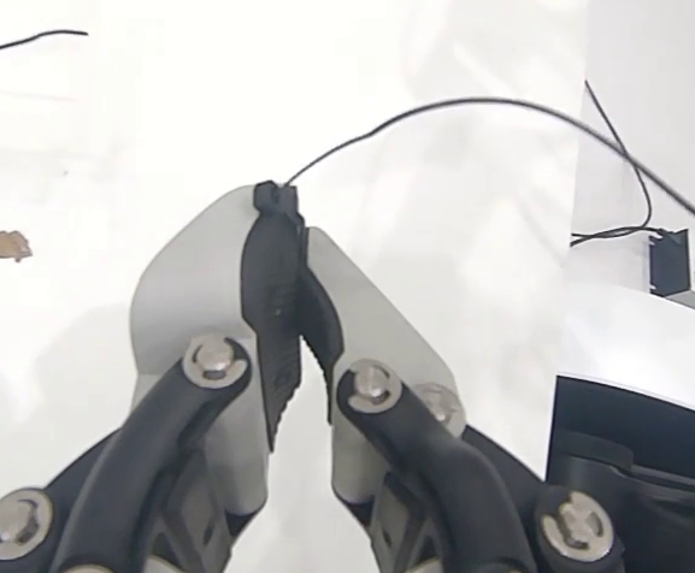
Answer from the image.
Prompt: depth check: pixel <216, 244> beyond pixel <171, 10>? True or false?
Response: false

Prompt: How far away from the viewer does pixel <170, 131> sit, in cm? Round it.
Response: 24 centimetres

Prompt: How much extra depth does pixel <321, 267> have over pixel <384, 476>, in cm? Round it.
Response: 3 centimetres

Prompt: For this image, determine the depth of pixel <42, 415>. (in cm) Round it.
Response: 19 centimetres

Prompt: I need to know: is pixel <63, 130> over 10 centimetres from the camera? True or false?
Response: true

